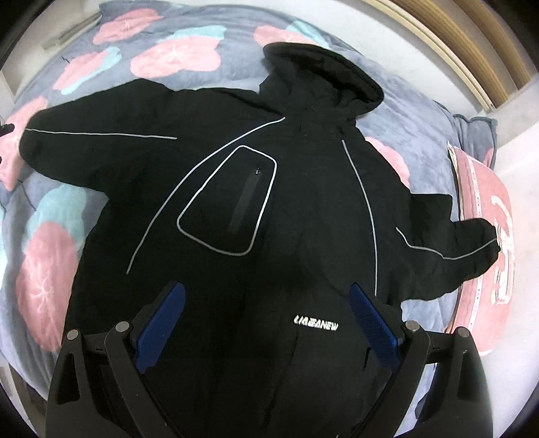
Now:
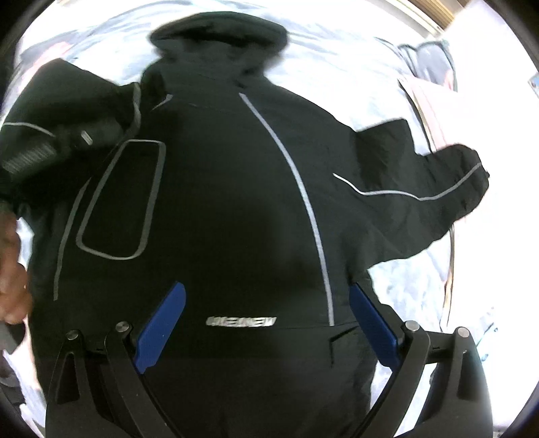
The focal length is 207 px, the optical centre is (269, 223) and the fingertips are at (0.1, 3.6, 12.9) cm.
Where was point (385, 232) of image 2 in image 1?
[418, 277]
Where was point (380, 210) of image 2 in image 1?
[419, 260]
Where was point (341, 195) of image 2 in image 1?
[396, 242]
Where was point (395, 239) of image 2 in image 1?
[423, 284]
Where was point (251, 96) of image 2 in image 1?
[347, 144]
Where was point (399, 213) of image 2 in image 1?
[430, 265]
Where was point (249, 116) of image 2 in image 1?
[345, 161]
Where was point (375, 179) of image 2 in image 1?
[419, 235]
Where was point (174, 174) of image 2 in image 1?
[283, 191]
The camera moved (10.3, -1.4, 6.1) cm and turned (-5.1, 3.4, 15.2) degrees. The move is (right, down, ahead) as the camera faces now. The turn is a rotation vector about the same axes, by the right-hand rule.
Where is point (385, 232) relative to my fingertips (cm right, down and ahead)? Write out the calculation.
Match in image 1: (418, 277)
Lens distortion: too large to triangulate
Depth by eye ≈ 25.7 cm
Right of the camera ≈ 16.2 cm
Down from the camera ≈ 1.2 cm
From the fingertips = (right, down, depth) - fingertips = (16.2, 1.2, 25.7) - (0.1, 3.6, 12.9) = (16.1, -2.4, 12.8) cm
Would closing now pinch that exact spot? no
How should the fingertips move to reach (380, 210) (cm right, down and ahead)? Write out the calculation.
Match in image 1: (419, 260)
Lens distortion: too large to triangulate
Depth by eye ≈ 25.7 cm
Right of the camera ≈ 15.3 cm
Down from the camera ≈ -1.9 cm
From the fingertips = (right, down, depth) - fingertips = (15.3, -1.9, 25.7) - (0.1, 3.6, 12.9) = (15.2, -5.5, 12.8) cm
Would closing now pinch that exact spot? no
